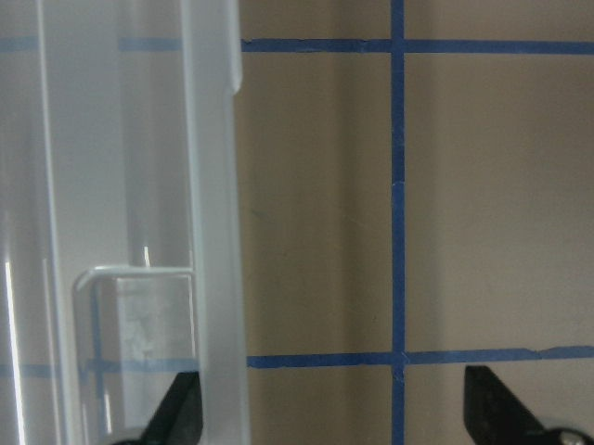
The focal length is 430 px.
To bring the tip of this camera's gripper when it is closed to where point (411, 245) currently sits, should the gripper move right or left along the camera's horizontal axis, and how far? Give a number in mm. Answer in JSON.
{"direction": "right", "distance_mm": 76}

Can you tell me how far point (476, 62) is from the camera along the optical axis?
32.9cm

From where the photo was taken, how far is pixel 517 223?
337mm

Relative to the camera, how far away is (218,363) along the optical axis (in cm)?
17.9

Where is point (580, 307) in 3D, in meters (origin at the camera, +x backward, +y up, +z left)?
(-0.343, -0.068, -0.225)

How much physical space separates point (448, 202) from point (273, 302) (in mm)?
156

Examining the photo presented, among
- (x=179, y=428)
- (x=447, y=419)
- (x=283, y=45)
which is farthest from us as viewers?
(x=447, y=419)

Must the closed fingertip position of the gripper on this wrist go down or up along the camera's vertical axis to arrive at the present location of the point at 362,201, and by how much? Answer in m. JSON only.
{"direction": "up", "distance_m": 0.074}

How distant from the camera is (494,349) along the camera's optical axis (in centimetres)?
34.3

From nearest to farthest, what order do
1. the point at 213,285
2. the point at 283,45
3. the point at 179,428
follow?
1. the point at 179,428
2. the point at 213,285
3. the point at 283,45

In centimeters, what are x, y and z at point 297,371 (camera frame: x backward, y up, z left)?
(-33.7, -11.6, 0.1)

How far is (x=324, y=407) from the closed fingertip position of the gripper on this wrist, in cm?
19.9

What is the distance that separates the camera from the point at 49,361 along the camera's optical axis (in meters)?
0.327

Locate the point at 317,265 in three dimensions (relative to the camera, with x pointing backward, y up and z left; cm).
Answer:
(-33.3, -3.3, -1.5)

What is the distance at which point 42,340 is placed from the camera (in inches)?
12.85

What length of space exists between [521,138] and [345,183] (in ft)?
0.461

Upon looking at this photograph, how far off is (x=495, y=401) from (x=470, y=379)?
19 millimetres

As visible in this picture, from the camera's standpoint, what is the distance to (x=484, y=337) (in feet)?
1.121

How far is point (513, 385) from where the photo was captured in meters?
0.345

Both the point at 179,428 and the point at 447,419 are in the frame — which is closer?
the point at 179,428

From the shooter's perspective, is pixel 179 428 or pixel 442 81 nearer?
pixel 179 428

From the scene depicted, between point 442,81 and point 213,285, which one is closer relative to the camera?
point 213,285

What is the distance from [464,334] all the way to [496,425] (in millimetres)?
233

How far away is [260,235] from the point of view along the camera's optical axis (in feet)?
1.081

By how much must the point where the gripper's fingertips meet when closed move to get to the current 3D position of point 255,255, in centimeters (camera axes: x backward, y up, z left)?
(-17.0, 3.2, 4.5)

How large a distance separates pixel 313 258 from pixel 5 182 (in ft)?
0.776

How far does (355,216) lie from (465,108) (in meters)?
0.118
